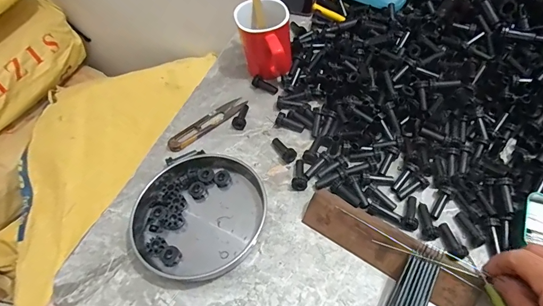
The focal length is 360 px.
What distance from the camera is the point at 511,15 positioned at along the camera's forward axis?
0.469 meters

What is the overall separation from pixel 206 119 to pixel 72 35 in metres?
0.850

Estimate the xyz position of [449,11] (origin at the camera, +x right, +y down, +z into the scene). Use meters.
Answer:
(0.259, -0.204, 0.483)

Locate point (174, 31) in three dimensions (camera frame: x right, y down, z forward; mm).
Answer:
(-347, -442, 1316)

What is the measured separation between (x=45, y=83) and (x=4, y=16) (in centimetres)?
18.8

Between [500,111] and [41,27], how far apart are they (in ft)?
3.752

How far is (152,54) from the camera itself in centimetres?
138.1

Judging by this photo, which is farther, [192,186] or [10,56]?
[10,56]

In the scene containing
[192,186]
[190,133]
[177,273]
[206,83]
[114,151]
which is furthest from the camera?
[114,151]

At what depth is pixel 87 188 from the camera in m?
0.930

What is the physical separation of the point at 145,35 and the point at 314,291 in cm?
120.5

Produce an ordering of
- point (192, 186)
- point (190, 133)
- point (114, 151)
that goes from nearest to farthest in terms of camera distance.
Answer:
point (192, 186) < point (190, 133) < point (114, 151)

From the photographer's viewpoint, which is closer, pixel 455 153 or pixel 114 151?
pixel 455 153

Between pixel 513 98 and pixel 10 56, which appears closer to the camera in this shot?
pixel 513 98

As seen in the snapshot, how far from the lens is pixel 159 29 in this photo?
4.225 feet

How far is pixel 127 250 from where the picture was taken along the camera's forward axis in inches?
16.22

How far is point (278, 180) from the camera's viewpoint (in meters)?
0.436

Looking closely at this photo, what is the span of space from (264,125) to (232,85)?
4.05 inches

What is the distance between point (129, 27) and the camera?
125.9 cm

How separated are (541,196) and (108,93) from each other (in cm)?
92.4

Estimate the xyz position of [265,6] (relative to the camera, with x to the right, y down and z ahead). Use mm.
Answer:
(-8, -214, 512)

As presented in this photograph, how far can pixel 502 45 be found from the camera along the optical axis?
46.6cm

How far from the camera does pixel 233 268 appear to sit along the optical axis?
1.248 ft
